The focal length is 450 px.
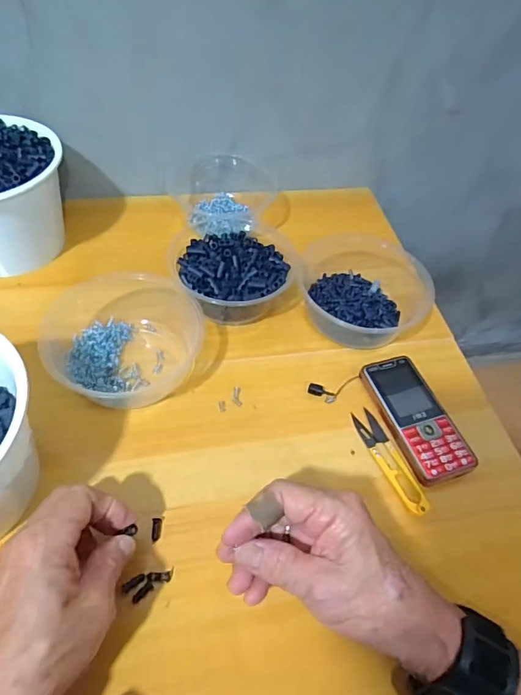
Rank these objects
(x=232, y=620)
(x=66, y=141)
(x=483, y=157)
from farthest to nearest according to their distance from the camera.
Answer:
(x=483, y=157), (x=66, y=141), (x=232, y=620)

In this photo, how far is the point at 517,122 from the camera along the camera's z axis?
66.4 centimetres

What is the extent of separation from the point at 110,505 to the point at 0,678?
0.107m

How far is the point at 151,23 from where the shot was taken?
0.504 m

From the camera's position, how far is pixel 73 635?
25.0cm

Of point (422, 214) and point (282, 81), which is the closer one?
point (282, 81)

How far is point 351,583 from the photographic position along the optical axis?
26.7 cm

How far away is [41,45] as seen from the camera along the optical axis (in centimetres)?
48.2

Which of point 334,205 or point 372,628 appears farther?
point 334,205

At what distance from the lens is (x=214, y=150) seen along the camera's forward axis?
61.1 cm

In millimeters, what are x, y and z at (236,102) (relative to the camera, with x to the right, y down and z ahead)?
(-30, -311, 577)

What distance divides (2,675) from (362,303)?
1.442 ft

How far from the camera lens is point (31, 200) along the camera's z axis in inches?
19.25

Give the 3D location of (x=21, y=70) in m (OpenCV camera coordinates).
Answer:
(-0.259, -0.300, 0.492)

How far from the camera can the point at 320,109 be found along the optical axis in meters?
0.596

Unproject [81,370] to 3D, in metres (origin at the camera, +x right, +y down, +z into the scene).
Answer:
(-0.167, 0.021, 0.422)

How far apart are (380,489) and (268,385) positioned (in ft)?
0.464

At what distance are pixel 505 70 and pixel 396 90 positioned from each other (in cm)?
14.9

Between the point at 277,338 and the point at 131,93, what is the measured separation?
0.348m

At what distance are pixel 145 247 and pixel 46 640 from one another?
45.3cm

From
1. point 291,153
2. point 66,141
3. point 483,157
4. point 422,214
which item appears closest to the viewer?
point 66,141

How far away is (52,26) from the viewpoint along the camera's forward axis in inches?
18.72

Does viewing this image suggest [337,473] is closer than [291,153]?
Yes
